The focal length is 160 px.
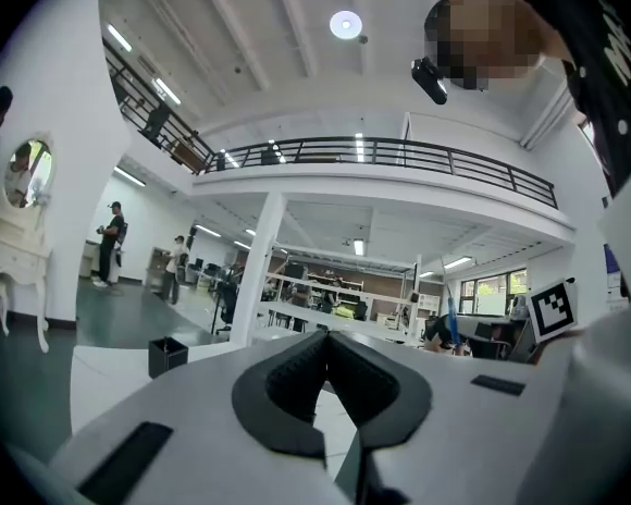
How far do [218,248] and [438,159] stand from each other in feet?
25.471

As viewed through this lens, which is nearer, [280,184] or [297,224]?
[280,184]

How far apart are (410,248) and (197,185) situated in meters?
5.509

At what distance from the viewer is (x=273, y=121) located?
4.977 m

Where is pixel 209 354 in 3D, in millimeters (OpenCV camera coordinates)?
(-451, 430, 572)

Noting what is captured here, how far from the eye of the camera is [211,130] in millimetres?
4107

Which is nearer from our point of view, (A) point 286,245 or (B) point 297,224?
(A) point 286,245

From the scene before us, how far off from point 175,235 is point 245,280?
376.7 centimetres

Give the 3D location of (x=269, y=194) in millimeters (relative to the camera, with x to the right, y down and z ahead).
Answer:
(-732, -911, 2459)

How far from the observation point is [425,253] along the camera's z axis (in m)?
3.945

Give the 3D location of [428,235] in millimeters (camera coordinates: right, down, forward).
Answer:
(2442, -359, 3108)

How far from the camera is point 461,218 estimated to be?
1.764 metres

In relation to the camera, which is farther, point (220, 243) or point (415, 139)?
point (220, 243)

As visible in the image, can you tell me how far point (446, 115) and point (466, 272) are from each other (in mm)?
5124

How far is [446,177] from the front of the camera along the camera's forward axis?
66.34 inches

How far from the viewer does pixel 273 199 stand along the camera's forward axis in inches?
94.84

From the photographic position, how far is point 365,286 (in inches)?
270.50

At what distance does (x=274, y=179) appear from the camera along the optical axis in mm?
2504

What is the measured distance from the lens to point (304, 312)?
222.0 cm

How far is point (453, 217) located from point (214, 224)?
6.734m

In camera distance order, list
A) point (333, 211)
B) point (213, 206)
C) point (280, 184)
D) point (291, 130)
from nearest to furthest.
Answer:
point (280, 184) → point (333, 211) → point (213, 206) → point (291, 130)

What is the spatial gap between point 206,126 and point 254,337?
666.5 centimetres

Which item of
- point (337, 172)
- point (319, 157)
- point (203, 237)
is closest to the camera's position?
point (337, 172)
